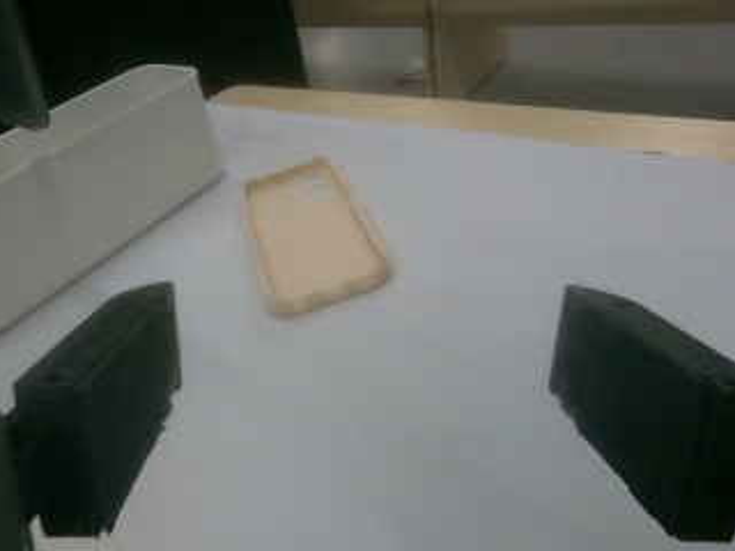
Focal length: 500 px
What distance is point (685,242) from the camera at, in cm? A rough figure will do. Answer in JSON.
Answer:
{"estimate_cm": 30}
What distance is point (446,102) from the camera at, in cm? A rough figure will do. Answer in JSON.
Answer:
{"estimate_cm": 54}
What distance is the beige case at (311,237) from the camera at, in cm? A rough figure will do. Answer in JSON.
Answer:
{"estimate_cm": 36}
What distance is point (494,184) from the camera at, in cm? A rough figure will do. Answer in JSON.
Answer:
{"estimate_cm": 37}
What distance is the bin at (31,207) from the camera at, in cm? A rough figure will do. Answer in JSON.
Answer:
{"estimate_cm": 32}
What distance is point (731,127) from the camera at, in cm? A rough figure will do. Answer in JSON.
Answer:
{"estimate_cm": 41}
